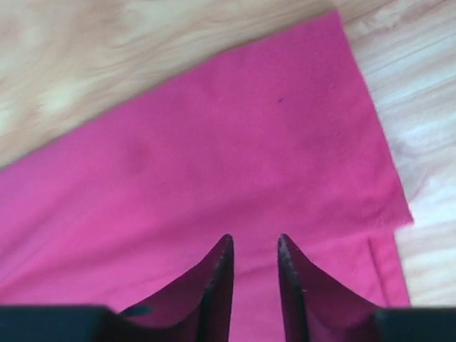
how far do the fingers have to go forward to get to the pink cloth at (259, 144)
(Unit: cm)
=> 5.6
